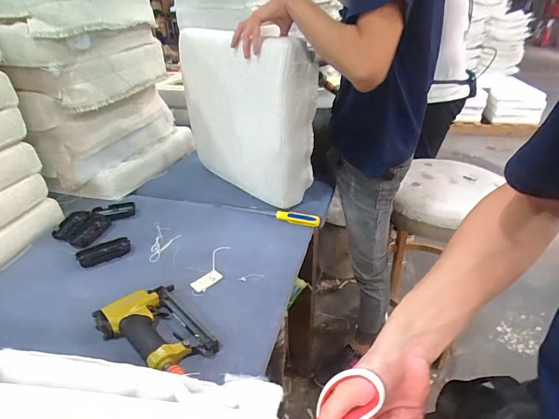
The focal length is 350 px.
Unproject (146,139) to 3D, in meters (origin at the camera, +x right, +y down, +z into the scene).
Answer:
(-0.452, -0.237, 1.191)

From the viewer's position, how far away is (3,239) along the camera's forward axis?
78.3 cm

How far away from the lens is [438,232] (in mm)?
1079

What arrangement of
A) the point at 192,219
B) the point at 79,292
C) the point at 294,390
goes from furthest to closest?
the point at 294,390, the point at 192,219, the point at 79,292

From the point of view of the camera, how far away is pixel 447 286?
1.259ft

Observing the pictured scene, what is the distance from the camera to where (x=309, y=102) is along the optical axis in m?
0.795

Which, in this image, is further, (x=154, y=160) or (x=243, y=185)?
(x=154, y=160)

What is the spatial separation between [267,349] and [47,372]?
311 mm

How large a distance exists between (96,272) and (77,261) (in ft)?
0.229

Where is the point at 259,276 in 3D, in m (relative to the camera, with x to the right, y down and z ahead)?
(-0.043, 0.142, 0.749)

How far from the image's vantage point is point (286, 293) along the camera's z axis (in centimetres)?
71.4

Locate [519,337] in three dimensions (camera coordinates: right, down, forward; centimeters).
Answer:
(101.3, 53.8, 147.5)

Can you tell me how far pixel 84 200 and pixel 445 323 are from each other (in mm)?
1030

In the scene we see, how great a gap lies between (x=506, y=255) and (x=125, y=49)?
3.672ft

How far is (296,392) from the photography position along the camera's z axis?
51.18 inches

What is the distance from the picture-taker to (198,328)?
23.89 inches

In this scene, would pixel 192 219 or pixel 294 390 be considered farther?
pixel 294 390

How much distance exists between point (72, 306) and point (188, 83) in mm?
736

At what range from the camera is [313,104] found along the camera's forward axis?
809 mm

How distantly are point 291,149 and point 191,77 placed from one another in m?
0.469

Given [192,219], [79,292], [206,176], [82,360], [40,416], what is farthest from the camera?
[206,176]

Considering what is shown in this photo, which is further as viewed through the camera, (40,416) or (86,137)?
(86,137)

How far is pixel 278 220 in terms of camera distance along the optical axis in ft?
3.013
